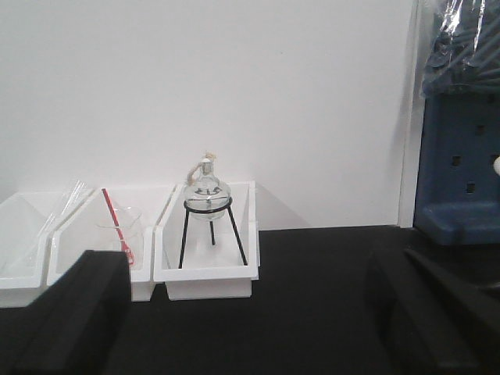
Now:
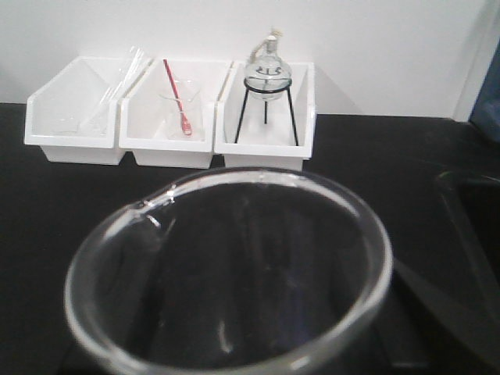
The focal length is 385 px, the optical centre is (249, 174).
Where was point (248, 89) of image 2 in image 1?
[189, 211]
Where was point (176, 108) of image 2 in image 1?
[117, 237]
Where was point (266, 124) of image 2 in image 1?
[213, 245]
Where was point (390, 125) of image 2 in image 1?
[338, 235]
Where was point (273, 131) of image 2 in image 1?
[222, 252]
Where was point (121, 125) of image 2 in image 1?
[50, 260]
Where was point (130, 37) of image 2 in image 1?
[70, 170]
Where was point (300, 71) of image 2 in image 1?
[243, 190]
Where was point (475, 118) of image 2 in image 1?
[418, 223]
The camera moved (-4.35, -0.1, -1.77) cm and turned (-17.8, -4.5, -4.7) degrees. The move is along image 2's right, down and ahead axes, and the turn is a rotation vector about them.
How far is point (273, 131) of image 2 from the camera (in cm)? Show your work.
In image 1: (222, 252)
Lens distortion: small
With the camera's turn undone = (222, 252) rotated by (17.8, 4.5, 4.7) degrees = (251, 130)
Shift in x = 251 - 273 = -22 px
Pixels from centre = 251 - 249 = 2 px
Depth = (focal length * move right - pixels from centre * move ahead) / shift = (385 * (-4.35) - 2 * (-1.77)) / (-22) = (-1674.75 - (-3.54)) / (-22) = -1671.21 / (-22) = 76.0 cm
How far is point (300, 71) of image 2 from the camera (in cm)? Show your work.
In image 1: (243, 190)
Lens distortion: small
With the camera's turn undone = (243, 190) rotated by (17.8, 4.5, 4.7) degrees = (278, 69)
Shift in x = 278 - 300 = -22 px
Pixels from centre = 278 - 249 = 29 px
Depth = (focal length * move right - pixels from centre * move ahead) / shift = (385 * (-4.35) - 29 * (-1.77)) / (-22) = (-1674.75 - (-51.33)) / (-22) = -1623.42 / (-22) = 73.8 cm
